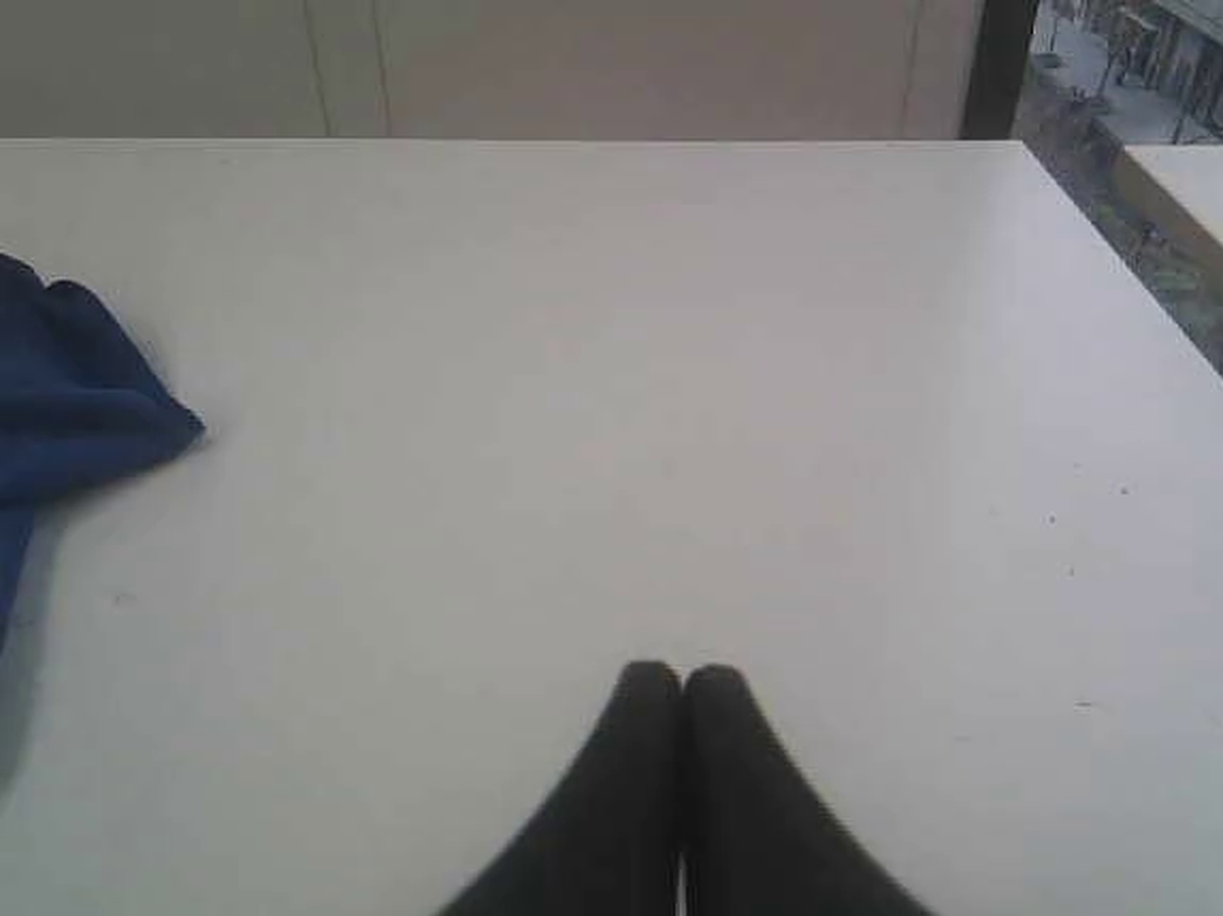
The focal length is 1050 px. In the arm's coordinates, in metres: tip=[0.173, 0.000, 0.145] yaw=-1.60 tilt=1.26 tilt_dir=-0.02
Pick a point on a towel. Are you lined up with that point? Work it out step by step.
Towel: at (75, 405)
Spot straight below the gripper: below the picture
Gap right in the picture ≈ -0.225 m
Gap up in the picture ≈ 0.251 m
Picture right, in the arm's axes = (cos(yaw), sin(yaw)) = (cos(-1.60), sin(-1.60)) = (-0.029, -1.000)
Picture up, in the arm's axes = (-sin(yaw), cos(yaw)) = (1.000, -0.029)
Move = gap right × picture right + gap up × picture up = -0.225 × (-0.029, -1.000) + 0.251 × (1.000, -0.029) = (0.258, 0.218) m
Goal = tip + move = (0.173, 0.000) + (0.258, 0.218) = (0.431, 0.218) m
Distance to move = √(0.258² + 0.218²) = 0.338 m
Lined up (within 0.02 m)? 0.338 ≥ 0.02, so no
